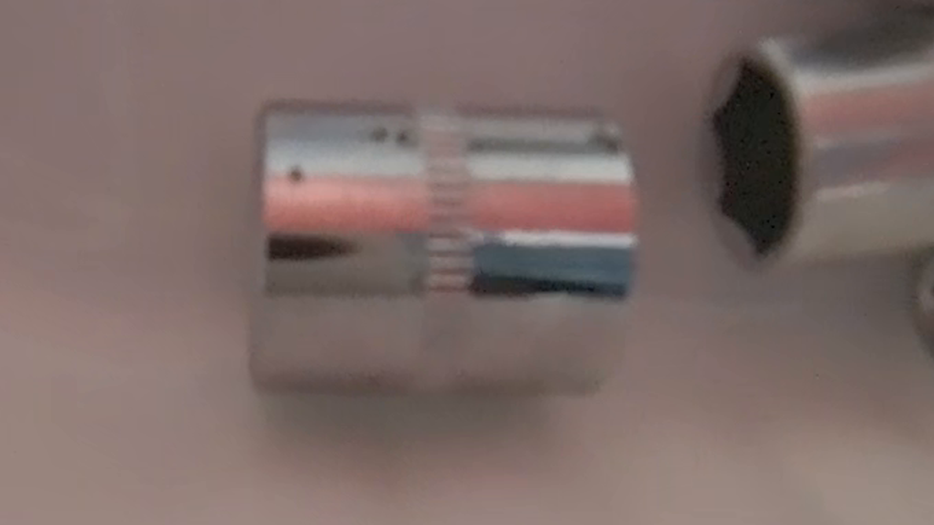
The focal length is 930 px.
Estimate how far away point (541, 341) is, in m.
0.063
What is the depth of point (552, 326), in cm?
6.3
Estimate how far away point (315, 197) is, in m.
0.059
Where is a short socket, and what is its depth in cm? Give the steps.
Position in the image: (442, 252)
Opposite edges: (260, 243), (636, 257)
Apparent span = √((636 - 260)² + (257 - 243)²) = 376 px
Actual span ≈ 2.5 cm
Depth = focal length × actual span / apparent span = 930 × 2.5 / 376 = 6.2 cm
